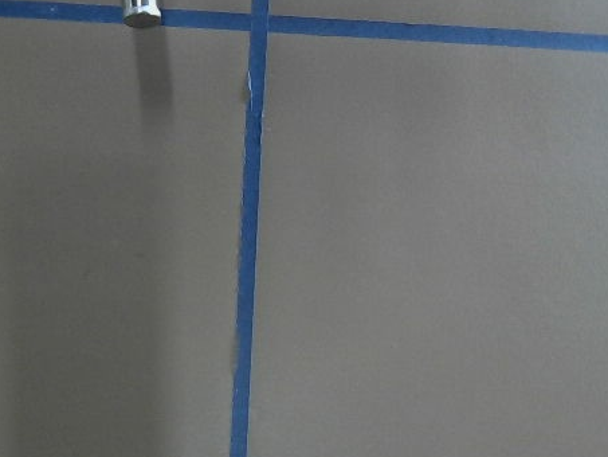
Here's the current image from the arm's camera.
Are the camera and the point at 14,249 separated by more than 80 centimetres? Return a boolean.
false
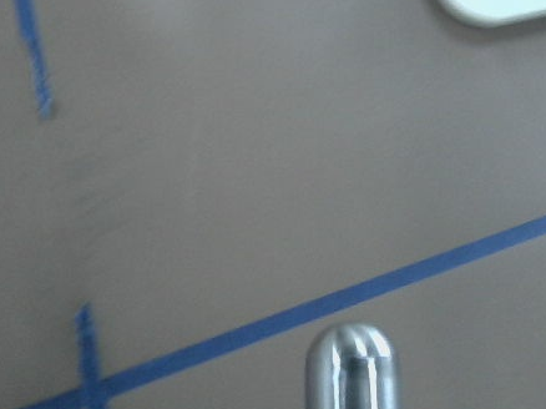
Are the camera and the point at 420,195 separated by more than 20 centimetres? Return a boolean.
true
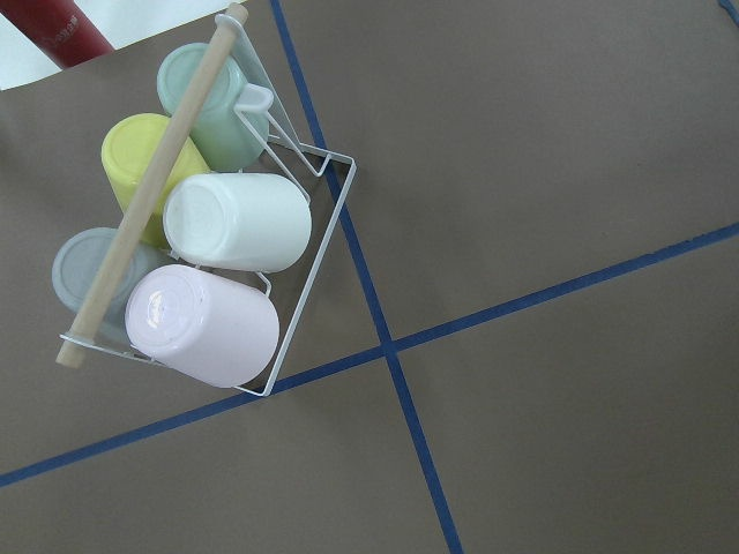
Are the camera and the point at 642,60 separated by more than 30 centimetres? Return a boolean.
true
